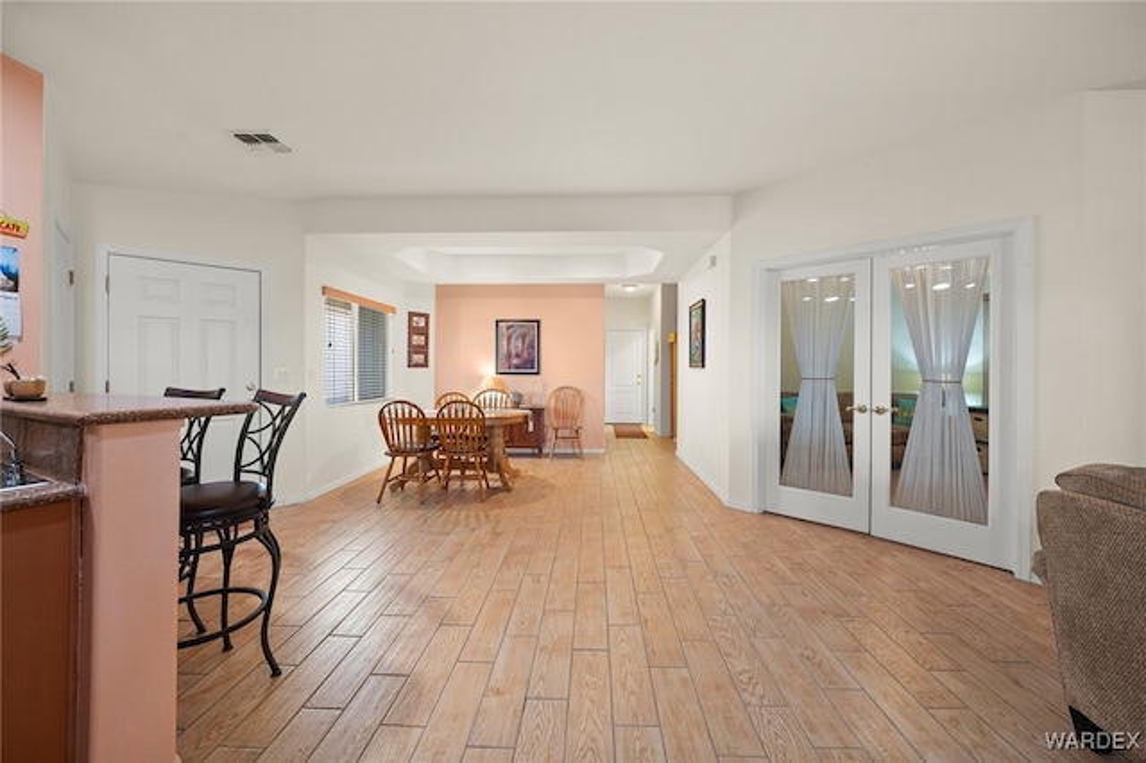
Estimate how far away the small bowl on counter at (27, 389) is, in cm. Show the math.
Edges: (3, 391), (47, 389)
Actual size ≈ 12.8 cm
Size in the image = √((47 - 3)² + (391 - 389)²) = 44 px
Focal length ≈ 540 px
Depth = focal length × actual size / size in the image = 540 × 12.8 / 44 = 157.1 cm
